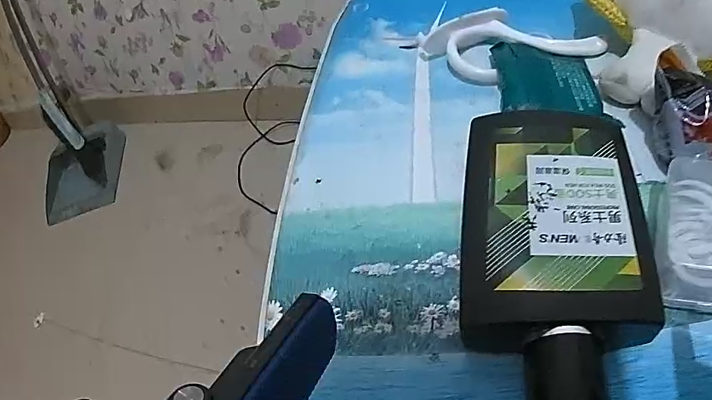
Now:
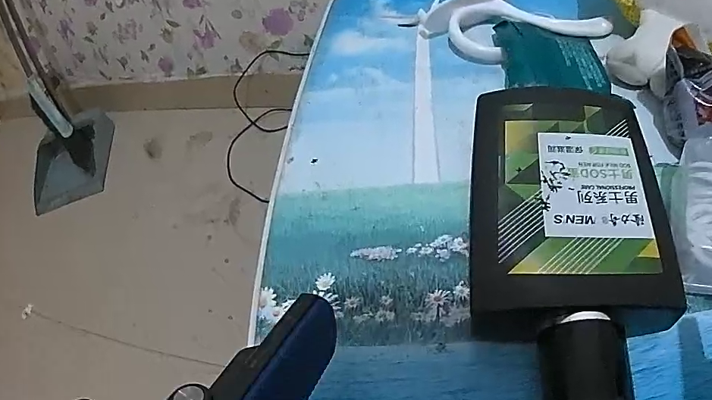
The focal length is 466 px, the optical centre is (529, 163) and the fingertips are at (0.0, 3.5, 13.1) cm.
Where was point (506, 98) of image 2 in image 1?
[498, 121]
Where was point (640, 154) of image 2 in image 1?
[625, 174]
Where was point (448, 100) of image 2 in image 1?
[446, 121]
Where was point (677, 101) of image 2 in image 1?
[665, 120]
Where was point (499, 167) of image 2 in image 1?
[489, 188]
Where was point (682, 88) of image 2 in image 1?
[669, 108]
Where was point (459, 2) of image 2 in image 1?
[457, 25]
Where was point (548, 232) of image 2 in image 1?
[534, 250]
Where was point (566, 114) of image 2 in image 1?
[554, 136]
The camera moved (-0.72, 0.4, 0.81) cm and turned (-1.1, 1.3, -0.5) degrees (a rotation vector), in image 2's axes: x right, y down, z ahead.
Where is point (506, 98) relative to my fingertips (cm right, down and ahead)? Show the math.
Same point in image 1: (498, 121)
Lens distortion: small
Without the rotation = (498, 121) rotated by (1.1, -1.3, 0.5) degrees = (488, 112)
Shift in x = 488 - 506 = -18 px
Pixels from centre = 488 - 529 = -41 px
Depth = (focal length * move right - pixels from centre * move ahead) / shift = (466 * (-0.72) - (-41) * 0.81) / (-18) = (-335.52 - (-33.21)) / (-18) = -302.31 / (-18) = 16.8 cm
Right of the camera = (x - centre x) * depth / focal length = (506 - 529) * 16.8 / 466 = -0.8 cm
Down from the camera = (y - centre y) * depth / focal length = (98 - 163) * 16.8 / 466 = -2.3 cm
Offset = (right, down, depth) - fingertips = (-0.8, -2.3, 16.8) - (0.0, 3.5, 13.1) = (-0.8, -5.8, 3.7) cm
Would the fingertips close on that exact spot? no
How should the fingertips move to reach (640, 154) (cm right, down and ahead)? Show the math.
Same point in image 1: (625, 174)
Lens distortion: small
Without the rotation = (625, 174) rotated by (1.1, -1.3, 0.5) degrees = (614, 166)
Shift in x = 614 - 640 = -26 px
Pixels from centre = 614 - 529 = 85 px
Depth = (focal length * move right - pixels from centre * move ahead) / shift = (466 * (-0.72) - 85 * 0.81) / (-26) = (-335.52 - 68.85) / (-26) = -404.37 / (-26) = 15.6 cm
Right of the camera = (x - centre x) * depth / focal length = (640 - 529) * 15.6 / 466 = 3.7 cm
Down from the camera = (y - centre y) * depth / focal length = (154 - 163) * 15.6 / 466 = -0.3 cm
Offset = (right, down, depth) - fingertips = (3.7, -0.3, 15.6) - (0.0, 3.5, 13.1) = (3.7, -3.8, 2.5) cm
Would the fingertips close on that exact spot? no
